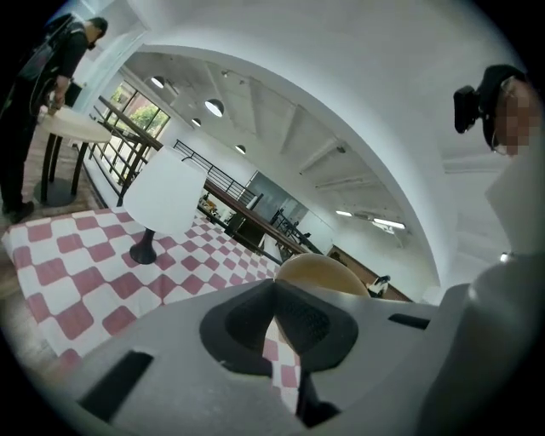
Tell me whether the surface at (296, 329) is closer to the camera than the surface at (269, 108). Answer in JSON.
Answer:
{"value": true}
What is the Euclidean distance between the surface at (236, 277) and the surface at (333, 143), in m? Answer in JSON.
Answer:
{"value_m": 3.67}
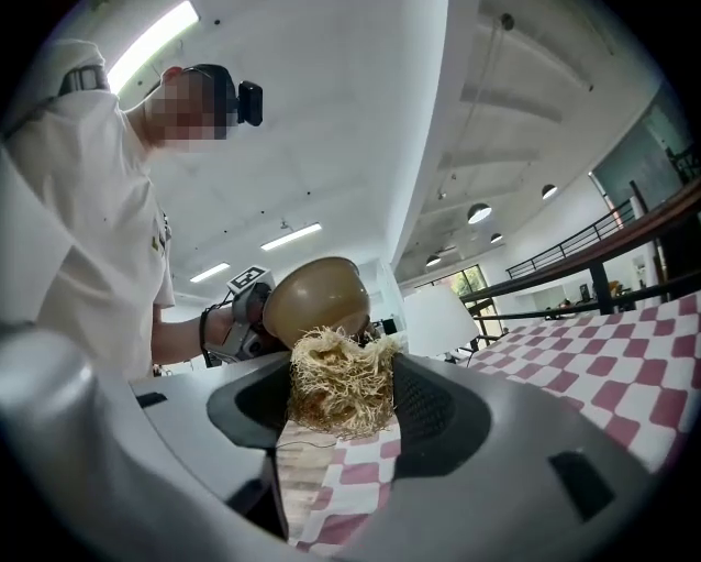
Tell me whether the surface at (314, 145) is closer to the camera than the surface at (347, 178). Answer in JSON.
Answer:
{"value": true}
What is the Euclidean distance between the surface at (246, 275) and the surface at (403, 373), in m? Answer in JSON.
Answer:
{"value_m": 0.28}
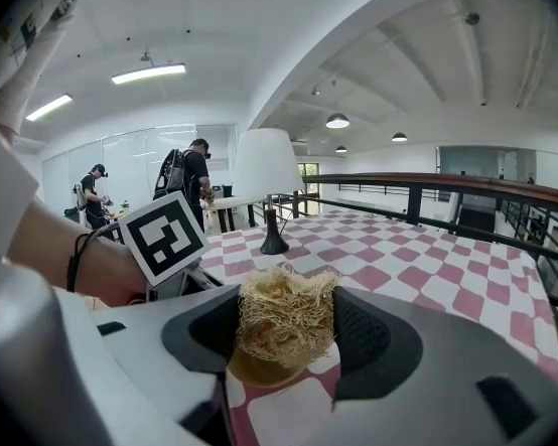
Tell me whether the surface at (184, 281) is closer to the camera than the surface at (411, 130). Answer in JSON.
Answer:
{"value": true}
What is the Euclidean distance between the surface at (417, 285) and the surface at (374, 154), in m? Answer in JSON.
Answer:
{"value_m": 6.86}
